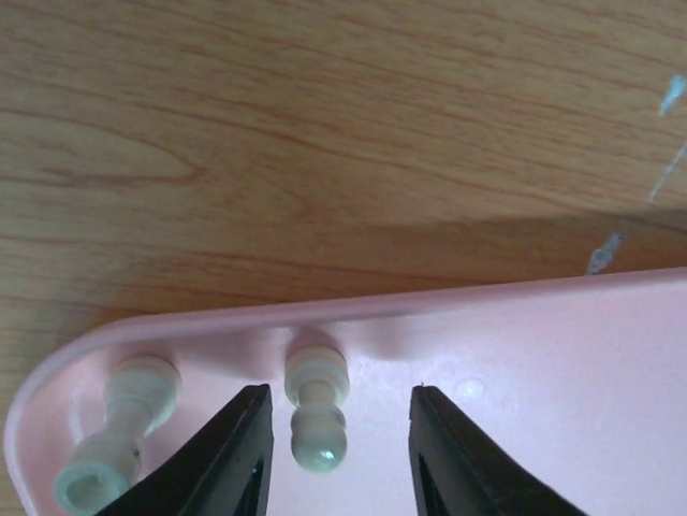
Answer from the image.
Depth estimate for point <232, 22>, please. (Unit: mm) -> 78
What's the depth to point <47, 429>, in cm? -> 9.7
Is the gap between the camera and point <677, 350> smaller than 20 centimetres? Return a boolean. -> true
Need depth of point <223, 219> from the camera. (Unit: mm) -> 92
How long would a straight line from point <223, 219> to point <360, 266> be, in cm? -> 3.3
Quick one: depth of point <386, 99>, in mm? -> 86
